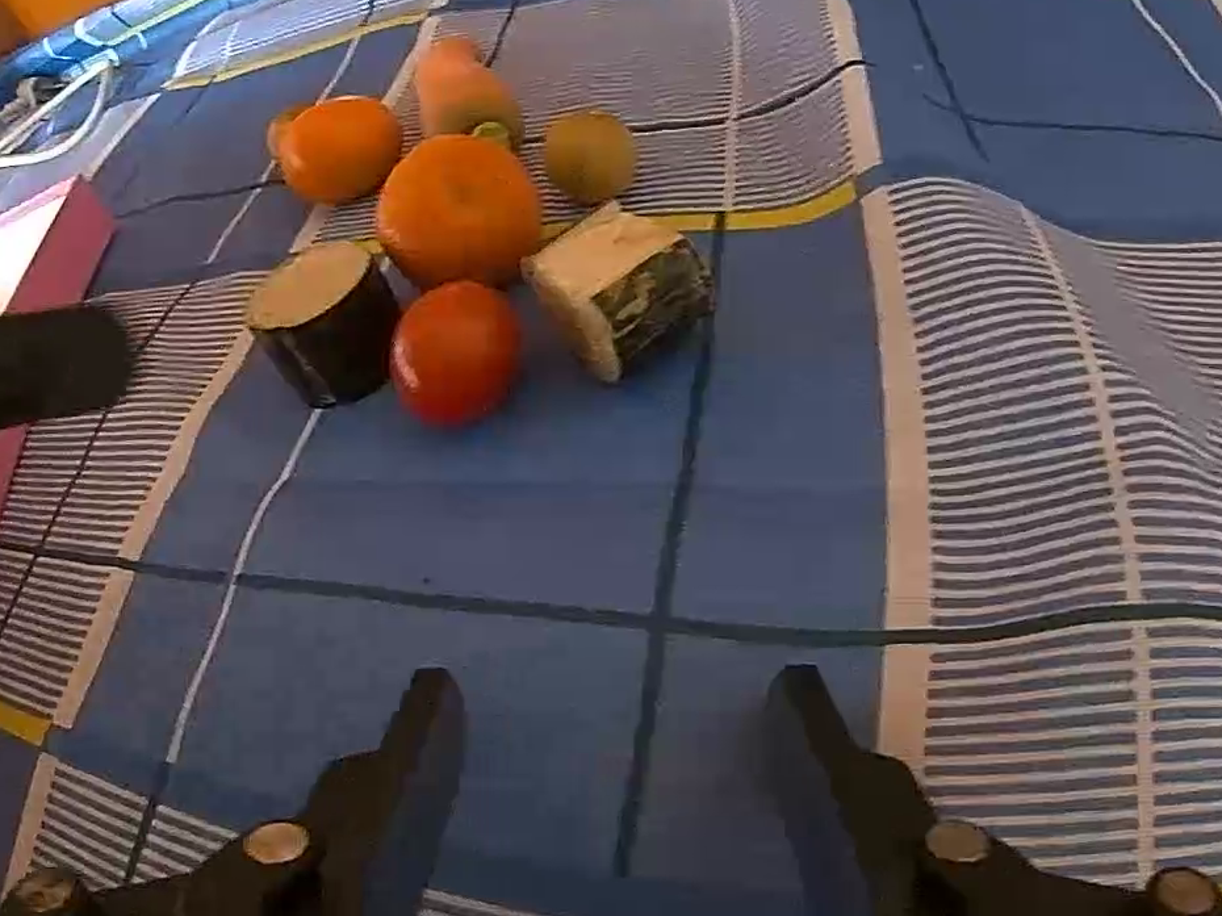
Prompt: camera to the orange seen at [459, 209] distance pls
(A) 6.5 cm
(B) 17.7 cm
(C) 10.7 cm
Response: B

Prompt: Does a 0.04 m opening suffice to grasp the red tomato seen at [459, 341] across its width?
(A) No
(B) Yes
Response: B

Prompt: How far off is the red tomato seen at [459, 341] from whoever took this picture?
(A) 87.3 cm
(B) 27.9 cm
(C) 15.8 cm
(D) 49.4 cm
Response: C

